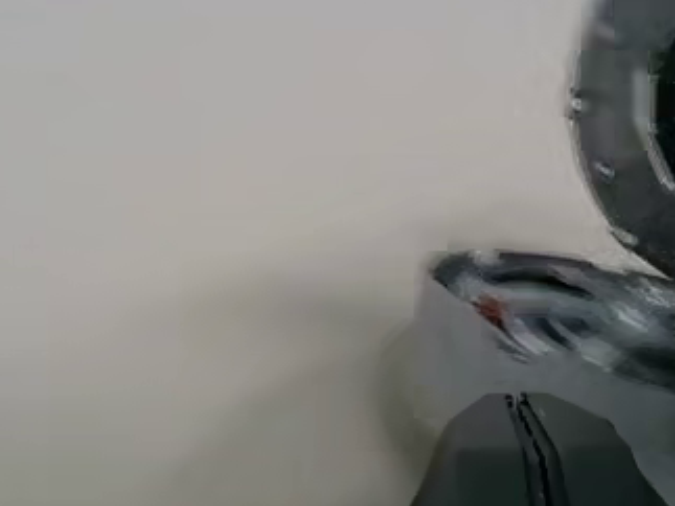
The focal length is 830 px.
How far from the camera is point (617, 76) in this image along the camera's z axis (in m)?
0.148

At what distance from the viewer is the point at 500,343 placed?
138 millimetres

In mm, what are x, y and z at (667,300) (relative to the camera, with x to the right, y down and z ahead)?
(59, 8, 142)

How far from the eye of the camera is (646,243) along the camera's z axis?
15.2 cm

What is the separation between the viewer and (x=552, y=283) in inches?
5.90

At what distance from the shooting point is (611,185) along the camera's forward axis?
0.153 metres

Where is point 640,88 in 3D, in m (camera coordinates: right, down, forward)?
(0.055, -0.030, 0.147)

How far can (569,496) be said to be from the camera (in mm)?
67

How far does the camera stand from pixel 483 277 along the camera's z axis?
15.3cm

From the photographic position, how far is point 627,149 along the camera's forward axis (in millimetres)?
149

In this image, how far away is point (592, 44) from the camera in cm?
14.9
